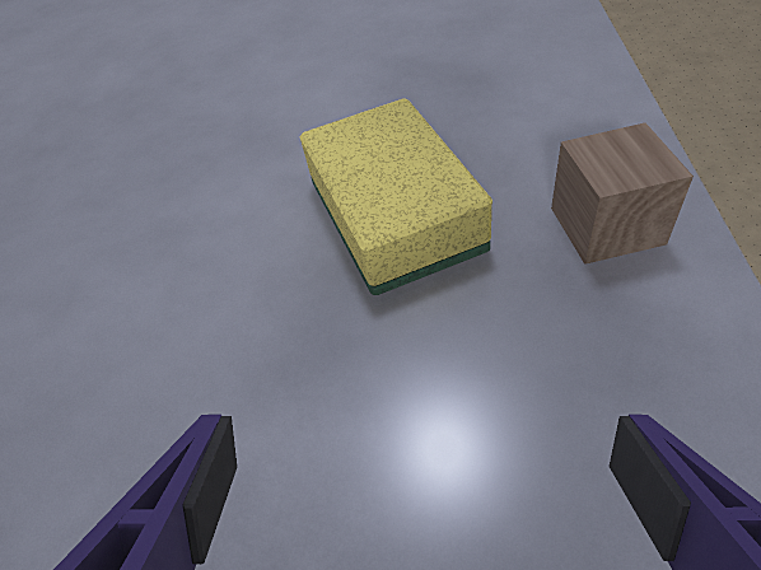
| Hand cam up/down from the gripper's centerline for the cube @ column 619, row 192 | up |
| the surface at column 120, row 88 vert. offset from the tool axis, wrist cam (centimetres; positive means up) | 5 |
| the sponge @ column 397, row 195 distance (gripper tips) (centimetres) | 16 |
| Image-frame vertical shift to point the gripper at the surface at column 356, row 195 | up |
